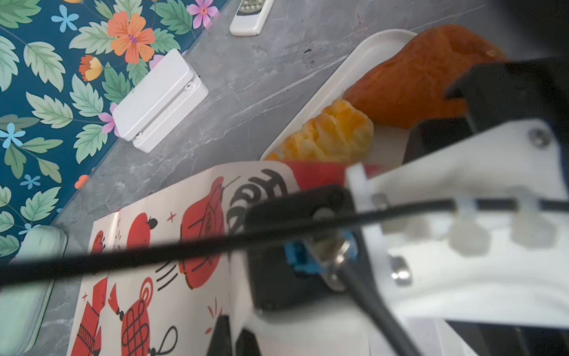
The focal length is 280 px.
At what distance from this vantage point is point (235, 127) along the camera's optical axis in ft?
1.234

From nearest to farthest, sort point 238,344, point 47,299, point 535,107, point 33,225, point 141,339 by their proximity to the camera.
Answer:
point 238,344, point 535,107, point 141,339, point 47,299, point 33,225

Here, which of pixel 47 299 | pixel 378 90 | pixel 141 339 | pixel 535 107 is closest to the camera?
pixel 535 107

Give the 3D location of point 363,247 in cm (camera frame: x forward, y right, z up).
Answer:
(8.1, 2.0, -1.7)

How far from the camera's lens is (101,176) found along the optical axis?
443 millimetres

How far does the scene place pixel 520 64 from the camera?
0.358 feet

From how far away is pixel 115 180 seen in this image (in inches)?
16.80

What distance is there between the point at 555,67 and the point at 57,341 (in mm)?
542

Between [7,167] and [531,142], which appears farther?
[7,167]

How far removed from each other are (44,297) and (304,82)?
480mm

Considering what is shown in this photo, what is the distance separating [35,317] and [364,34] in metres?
0.580

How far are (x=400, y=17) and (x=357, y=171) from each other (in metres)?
0.327

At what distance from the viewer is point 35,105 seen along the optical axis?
1.224 feet

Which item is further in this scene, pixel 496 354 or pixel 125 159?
pixel 125 159

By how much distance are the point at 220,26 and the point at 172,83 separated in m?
0.156

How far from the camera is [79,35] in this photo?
1.220 ft

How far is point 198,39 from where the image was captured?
0.479 m

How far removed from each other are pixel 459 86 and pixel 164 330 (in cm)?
19.6

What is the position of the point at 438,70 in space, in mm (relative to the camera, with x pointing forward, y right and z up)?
(253, 121, 82)

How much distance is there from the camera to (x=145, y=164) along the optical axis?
41.5 centimetres

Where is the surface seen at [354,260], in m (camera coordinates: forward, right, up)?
(0.080, 0.018, -0.021)

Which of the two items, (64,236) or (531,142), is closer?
(531,142)

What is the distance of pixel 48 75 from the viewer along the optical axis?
1.206 ft
